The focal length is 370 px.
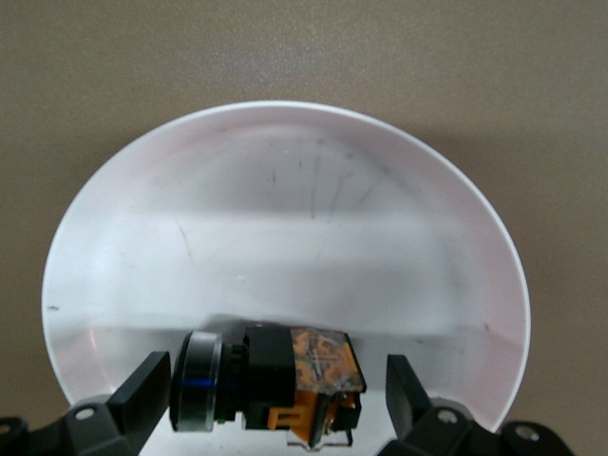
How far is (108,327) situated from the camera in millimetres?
155

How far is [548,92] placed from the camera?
0.128 meters

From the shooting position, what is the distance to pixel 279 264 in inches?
5.83

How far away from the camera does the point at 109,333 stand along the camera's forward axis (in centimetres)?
15.6

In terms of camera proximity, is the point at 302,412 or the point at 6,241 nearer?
the point at 302,412

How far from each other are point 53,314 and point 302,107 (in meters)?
0.124

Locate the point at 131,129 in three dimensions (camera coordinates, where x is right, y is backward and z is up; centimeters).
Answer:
(-6.6, -13.8, 3.8)

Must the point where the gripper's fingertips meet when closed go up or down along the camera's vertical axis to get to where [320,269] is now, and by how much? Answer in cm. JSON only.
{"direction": "up", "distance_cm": 4.4}

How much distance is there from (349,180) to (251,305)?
0.066 metres

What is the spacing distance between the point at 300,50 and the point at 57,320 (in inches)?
5.46

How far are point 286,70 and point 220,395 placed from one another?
11.7 cm

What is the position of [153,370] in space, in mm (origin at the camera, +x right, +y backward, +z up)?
(-56, -134, -51)

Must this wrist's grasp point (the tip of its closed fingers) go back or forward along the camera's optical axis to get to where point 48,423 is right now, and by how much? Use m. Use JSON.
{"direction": "forward", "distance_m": 0.019}

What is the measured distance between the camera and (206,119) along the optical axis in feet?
0.393

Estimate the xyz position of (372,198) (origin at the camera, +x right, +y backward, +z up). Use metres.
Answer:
(0.025, -0.137, 0.012)

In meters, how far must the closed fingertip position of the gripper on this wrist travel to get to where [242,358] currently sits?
0.034

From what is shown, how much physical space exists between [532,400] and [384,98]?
0.150m

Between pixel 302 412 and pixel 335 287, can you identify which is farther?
pixel 335 287

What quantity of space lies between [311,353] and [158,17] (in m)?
0.133

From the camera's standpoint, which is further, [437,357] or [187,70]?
[437,357]

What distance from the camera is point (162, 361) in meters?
0.143

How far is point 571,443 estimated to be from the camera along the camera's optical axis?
17.2cm

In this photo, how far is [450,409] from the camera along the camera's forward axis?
10.6cm

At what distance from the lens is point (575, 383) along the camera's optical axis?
163 millimetres

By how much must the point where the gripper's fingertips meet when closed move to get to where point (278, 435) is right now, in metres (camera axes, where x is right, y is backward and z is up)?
(-0.002, -0.009, -0.038)
